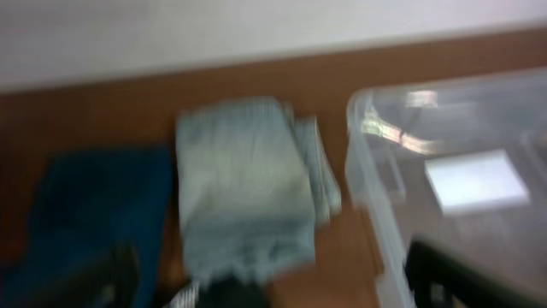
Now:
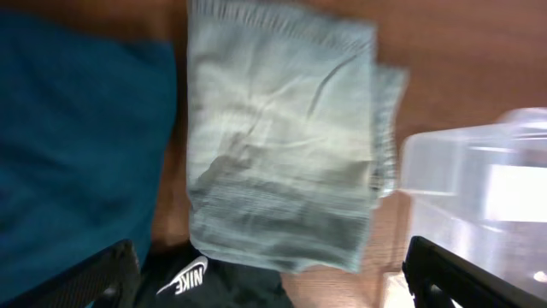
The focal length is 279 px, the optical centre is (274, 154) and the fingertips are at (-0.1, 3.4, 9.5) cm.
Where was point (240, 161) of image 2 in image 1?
[214, 198]
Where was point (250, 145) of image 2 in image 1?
[219, 186]
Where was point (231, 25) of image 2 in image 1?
[196, 122]
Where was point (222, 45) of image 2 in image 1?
[193, 133]
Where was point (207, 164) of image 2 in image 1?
[192, 206]
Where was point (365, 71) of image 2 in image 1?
[278, 123]
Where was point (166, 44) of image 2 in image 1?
[164, 143]
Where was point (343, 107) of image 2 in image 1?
[272, 146]
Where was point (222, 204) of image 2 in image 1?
[204, 229]
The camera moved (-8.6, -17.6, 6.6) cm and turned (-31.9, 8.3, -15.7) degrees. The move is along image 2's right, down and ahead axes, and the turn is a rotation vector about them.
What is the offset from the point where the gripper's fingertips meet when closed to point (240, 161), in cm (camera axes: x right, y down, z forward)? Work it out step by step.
Match in image 1: (214, 198)
Lens distortion: small
With the camera's turn undone = (214, 198) rotated by (31.9, -8.3, 15.7) degrees = (174, 8)
Disparity in y = 8 - 161 = -153 px
Pixels from centre = 8 - 154 = -146 px
Depth = (focal length * move down - pixels from centre * move ahead) / disparity = (279 * (-17.6) - (-146) * 6.6) / (-153) = (-4910.4 - (-963.6)) / (-153) = -3946.8 / (-153) = 25.8 cm
Right of the camera = (x - centre x) * depth / focal length = (240 - 274) * 25.8 / 279 = -3.1 cm
Down from the camera = (y - centre y) * depth / focal length = (161 - 154) * 25.8 / 279 = 0.6 cm
Offset = (right, down, depth) - fingertips = (-3.1, 0.6, 25.8) - (-0.1, 3.4, 9.5) = (-3.0, -2.8, 16.3) cm
Would the fingertips close on that exact spot? no
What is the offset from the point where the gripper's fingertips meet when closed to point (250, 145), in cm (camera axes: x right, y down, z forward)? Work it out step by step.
Match in image 1: (219, 186)
Lens distortion: small
With the camera's turn undone = (219, 186) rotated by (31.9, -8.3, 15.7) degrees = (182, -5)
Disparity in y = -5 - 145 = -150 px
Pixels from centre = -5 - 154 = -159 px
Depth = (focal length * move down - pixels from centre * move ahead) / disparity = (279 * (-17.6) - (-159) * 6.6) / (-150) = (-4910.4 - (-1049.4)) / (-150) = -3861 / (-150) = 25.7 cm
Right of the camera = (x - centre x) * depth / focal length = (250 - 274) * 25.7 / 279 = -2.2 cm
Down from the camera = (y - centre y) * depth / focal length = (145 - 154) * 25.7 / 279 = -0.8 cm
Offset = (right, down, depth) - fingertips = (-2.2, -0.8, 25.7) - (-0.1, 3.4, 9.5) = (-2.1, -4.2, 16.2) cm
Would the fingertips close on that exact spot? no
